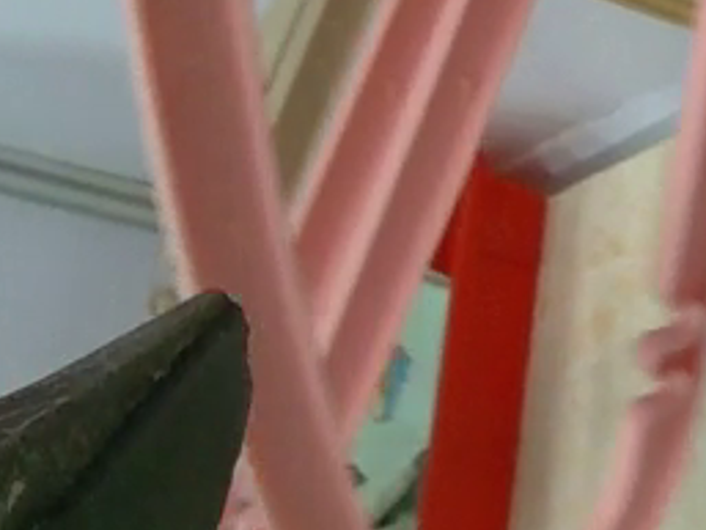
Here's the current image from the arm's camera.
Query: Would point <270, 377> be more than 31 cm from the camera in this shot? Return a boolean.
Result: false
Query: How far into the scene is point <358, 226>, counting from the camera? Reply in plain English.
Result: 25.4 cm.
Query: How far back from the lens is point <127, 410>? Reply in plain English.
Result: 12.0 cm.
